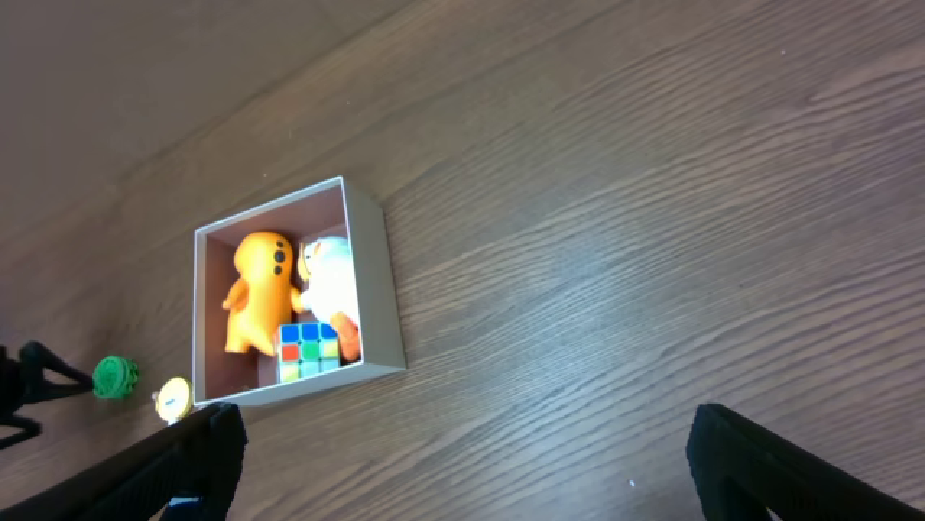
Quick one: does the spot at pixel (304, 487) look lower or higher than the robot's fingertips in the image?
Lower
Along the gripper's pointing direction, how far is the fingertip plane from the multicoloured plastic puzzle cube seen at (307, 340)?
Around 32.2 cm
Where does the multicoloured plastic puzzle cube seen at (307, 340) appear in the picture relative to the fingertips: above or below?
Above
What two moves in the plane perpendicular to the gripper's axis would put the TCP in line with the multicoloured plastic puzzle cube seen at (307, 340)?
Left: 15.5 cm; down: 20.0 cm
